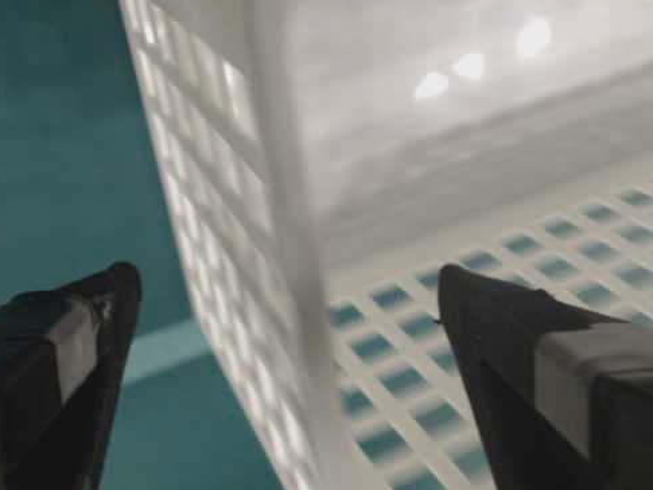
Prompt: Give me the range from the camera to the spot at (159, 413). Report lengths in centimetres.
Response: That's 24.8 cm.

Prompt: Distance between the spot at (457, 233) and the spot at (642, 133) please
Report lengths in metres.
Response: Straight line: 0.078 m.

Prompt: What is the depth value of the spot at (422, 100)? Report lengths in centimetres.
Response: Roughly 24.7 cm from the viewpoint.

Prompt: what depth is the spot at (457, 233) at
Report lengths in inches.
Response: It's roughly 10.7 in from the lens.

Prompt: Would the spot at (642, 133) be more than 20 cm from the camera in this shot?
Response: Yes

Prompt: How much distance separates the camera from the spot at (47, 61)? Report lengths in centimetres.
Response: Somewhere near 20.7 cm.

